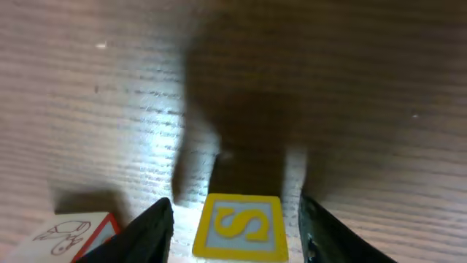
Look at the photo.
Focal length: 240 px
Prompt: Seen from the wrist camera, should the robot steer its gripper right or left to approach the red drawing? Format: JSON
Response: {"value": "left"}

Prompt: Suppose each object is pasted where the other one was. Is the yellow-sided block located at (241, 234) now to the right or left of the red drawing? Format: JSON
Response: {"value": "left"}

